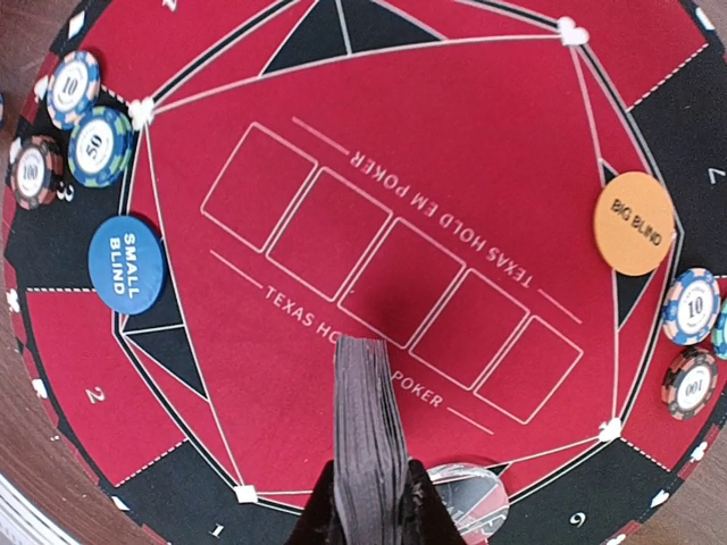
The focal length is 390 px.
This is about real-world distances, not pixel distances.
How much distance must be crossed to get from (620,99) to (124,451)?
33.1cm

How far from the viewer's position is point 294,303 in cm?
16.4

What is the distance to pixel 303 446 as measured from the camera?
0.17 m

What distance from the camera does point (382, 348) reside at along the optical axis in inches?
6.08

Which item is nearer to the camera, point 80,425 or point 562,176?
point 562,176

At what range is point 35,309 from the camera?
0.564 feet

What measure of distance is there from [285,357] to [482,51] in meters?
0.16

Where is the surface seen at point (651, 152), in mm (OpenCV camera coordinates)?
(137, -56, 147)

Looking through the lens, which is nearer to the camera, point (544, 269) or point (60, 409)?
point (544, 269)

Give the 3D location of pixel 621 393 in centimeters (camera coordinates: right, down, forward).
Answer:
(13.3, 6.5, 16.5)

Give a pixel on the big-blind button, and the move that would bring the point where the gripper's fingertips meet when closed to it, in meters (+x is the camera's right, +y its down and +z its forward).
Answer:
(634,223), offset (0.121, -0.076, 0.057)

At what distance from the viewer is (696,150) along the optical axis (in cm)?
14.4

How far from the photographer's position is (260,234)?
0.16m

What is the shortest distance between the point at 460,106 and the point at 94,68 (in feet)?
0.60

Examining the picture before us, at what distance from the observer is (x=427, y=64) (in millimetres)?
147

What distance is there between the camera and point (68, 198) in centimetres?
16.1

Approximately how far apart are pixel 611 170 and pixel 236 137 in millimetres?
169
